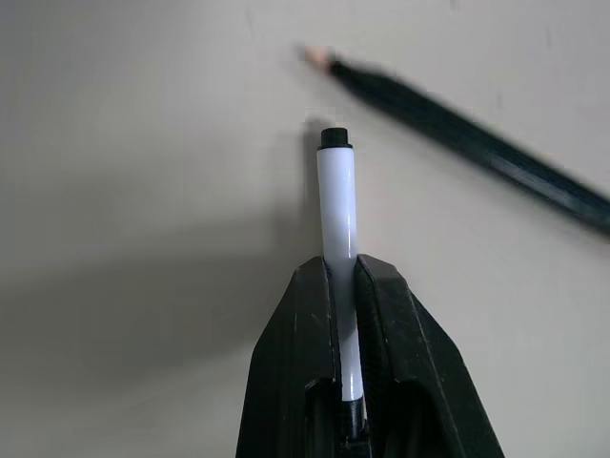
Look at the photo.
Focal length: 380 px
So which is further, the spot at (334,314) or the spot at (315,212)?
the spot at (315,212)

Say the depth of the white marker seen at (335,204). (Unit: centimetres)
9.4 cm

depth of the spot at (464,306)
(Unit: centimetres)
10.8 cm

I want to know how far the spot at (253,178) is from the camera. (Unit: centimetres)
9.7 cm

